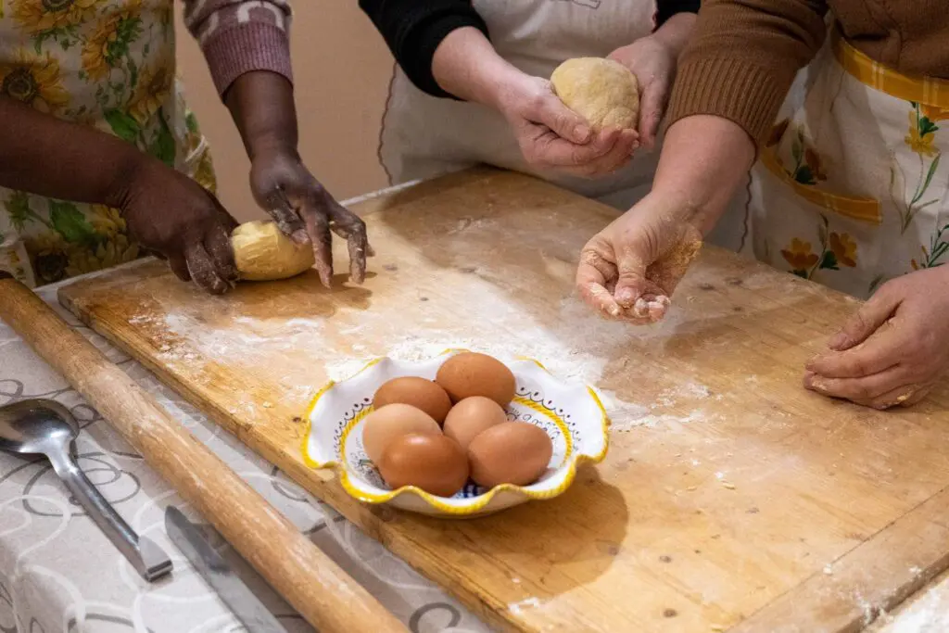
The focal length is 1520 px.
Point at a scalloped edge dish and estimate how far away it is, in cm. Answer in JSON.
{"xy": [528, 403], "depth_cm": 105.4}
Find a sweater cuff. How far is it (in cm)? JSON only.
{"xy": [728, 93], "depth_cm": 122.4}
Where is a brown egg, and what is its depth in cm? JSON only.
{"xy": [425, 464], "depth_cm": 95.3}
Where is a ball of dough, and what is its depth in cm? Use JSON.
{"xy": [598, 91], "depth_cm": 129.5}
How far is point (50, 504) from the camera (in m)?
1.016
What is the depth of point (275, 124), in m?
1.336
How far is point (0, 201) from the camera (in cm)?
129.9
